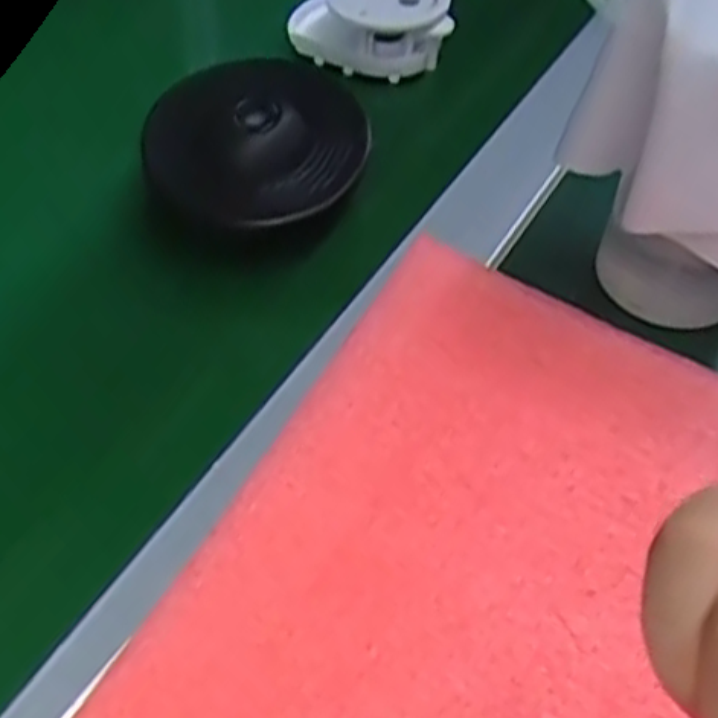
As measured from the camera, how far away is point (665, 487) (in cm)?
33.3

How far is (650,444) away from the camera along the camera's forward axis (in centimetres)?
34.7

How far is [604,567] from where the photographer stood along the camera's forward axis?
31.2 centimetres

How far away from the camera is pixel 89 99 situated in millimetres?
1043

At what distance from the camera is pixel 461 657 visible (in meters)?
0.287

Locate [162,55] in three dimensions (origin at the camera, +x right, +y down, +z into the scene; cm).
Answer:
(-19.4, -29.9, 99.5)

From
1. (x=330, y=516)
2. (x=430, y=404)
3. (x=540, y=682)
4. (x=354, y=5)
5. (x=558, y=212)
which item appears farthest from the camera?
(x=354, y=5)

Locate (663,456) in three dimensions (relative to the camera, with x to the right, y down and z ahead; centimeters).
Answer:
(10.4, 3.3, 34.3)

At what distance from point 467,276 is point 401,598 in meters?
0.140

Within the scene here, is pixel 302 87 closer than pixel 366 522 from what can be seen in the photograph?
No

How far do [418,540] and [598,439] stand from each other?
0.079m

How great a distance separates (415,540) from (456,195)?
21.9 cm

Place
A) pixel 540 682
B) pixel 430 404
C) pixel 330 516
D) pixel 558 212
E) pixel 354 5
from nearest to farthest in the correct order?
pixel 540 682
pixel 330 516
pixel 430 404
pixel 558 212
pixel 354 5

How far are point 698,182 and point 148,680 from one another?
247 millimetres

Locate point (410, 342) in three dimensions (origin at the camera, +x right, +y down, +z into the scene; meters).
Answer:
(0.019, -0.006, 0.367)

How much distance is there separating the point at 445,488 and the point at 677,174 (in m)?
0.137

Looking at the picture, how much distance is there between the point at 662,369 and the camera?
374 millimetres

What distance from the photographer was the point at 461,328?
37.2 cm

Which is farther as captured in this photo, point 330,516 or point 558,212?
point 558,212

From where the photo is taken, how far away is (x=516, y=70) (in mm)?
1068

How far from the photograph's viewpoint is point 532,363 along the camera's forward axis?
1.199 ft

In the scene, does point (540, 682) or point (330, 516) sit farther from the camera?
point (330, 516)

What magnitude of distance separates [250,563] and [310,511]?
26mm
